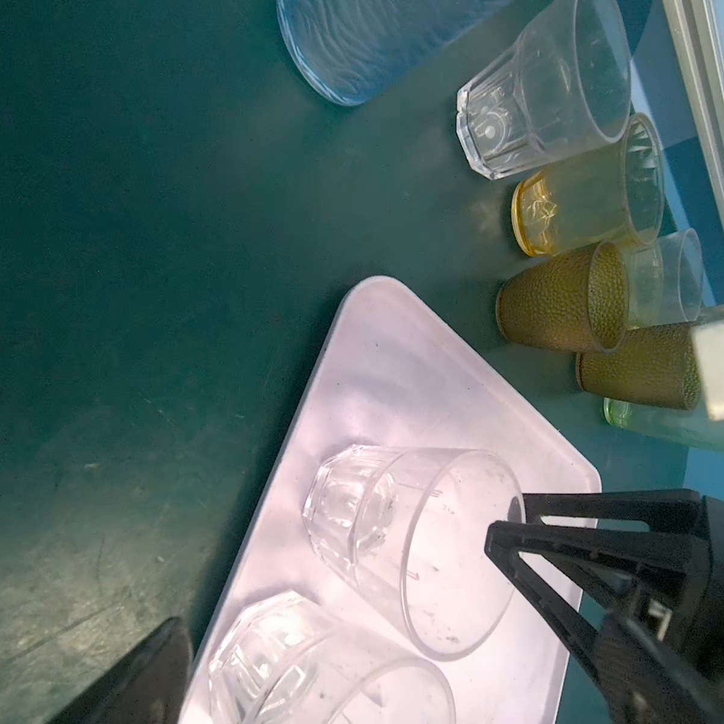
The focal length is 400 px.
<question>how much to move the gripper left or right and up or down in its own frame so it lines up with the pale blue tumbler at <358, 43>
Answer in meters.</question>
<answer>Left 0.013 meters, up 0.138 meters</answer>
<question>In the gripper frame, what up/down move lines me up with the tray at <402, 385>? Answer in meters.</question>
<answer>Down 0.024 meters</answer>
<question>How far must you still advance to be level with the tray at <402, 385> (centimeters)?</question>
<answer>Approximately 17.4 centimeters</answer>
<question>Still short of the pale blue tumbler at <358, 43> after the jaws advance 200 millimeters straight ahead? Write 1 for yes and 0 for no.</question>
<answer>0</answer>
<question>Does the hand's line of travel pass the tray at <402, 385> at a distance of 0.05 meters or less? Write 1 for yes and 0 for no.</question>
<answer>1</answer>
